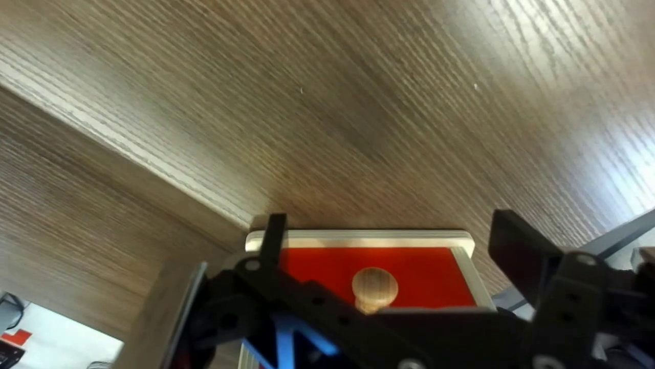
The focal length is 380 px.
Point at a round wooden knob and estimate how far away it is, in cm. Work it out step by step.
Position in the image: (374, 281)
Endpoints: (354, 293), (397, 285)
Span in the image = sqrt((397 - 354)^2 + (293 - 285)^2) = 44 px
Real span: about 2.4 cm
Distance = focal length * real span / span in the image = 380 * 2.4 / 44 = 20.7 cm
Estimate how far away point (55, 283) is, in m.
0.269
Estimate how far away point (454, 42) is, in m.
0.185
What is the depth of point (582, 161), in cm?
22.4
